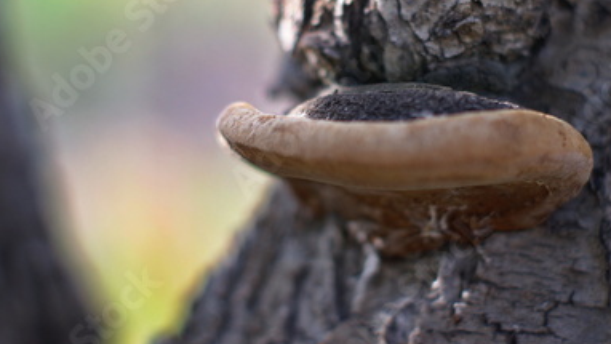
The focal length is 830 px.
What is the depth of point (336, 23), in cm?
33.4
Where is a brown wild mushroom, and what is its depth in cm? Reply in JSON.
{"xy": [416, 162], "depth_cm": 24.4}
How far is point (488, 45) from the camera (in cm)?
32.1
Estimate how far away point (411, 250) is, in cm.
35.1
